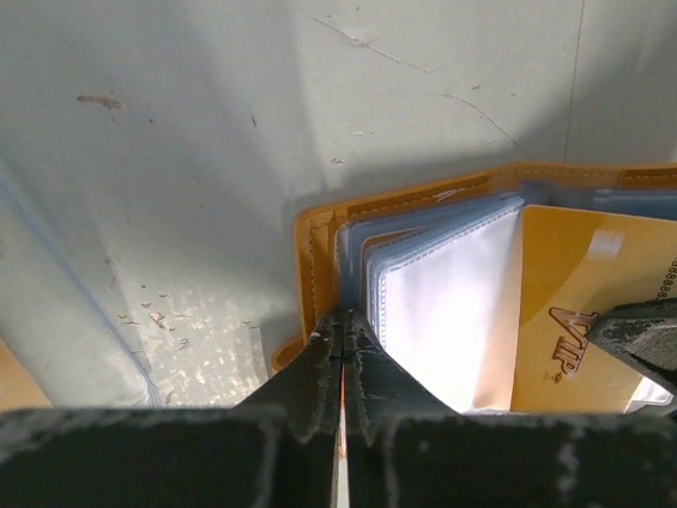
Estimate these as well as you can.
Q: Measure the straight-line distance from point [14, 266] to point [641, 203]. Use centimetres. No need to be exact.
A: 16 centimetres
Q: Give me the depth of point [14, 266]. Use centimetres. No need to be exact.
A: 11 centimetres
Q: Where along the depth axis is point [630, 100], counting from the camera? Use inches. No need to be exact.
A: 6 inches
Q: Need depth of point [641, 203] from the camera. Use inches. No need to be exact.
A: 6 inches
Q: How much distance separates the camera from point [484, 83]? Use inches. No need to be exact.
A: 5 inches
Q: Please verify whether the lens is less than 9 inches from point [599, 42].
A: Yes
